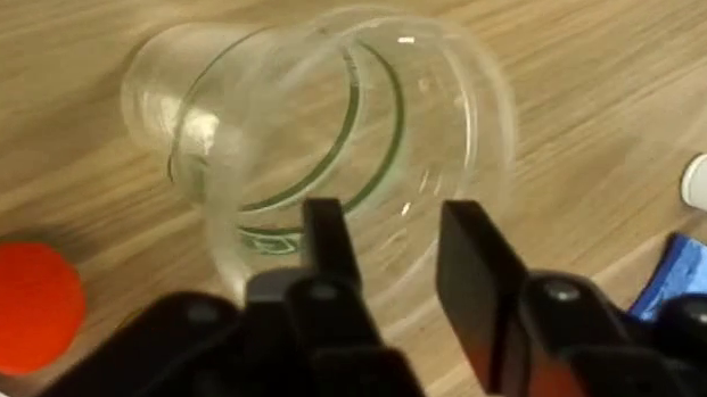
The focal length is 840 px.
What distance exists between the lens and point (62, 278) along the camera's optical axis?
0.919 ft

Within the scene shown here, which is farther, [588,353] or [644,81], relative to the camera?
[644,81]

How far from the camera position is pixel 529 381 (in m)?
0.132

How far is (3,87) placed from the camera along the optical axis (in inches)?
10.99

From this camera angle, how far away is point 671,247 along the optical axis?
0.542m

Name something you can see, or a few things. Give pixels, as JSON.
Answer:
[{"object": "clear plastic cup", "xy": [351, 149]}]

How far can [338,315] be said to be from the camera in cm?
12.3

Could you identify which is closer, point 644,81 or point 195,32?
point 195,32

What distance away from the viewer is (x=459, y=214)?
165mm

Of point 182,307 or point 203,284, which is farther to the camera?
point 203,284

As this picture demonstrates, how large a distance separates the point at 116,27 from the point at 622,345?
0.232 m

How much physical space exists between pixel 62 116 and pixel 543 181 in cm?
26.3

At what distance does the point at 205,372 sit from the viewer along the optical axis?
11.1 centimetres

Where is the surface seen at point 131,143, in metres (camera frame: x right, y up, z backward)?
(-0.086, 0.021, -0.314)

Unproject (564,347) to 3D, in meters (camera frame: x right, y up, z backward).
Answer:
(0.027, -0.019, -0.115)

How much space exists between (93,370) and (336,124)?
26.3 cm

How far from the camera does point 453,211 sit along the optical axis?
0.168m
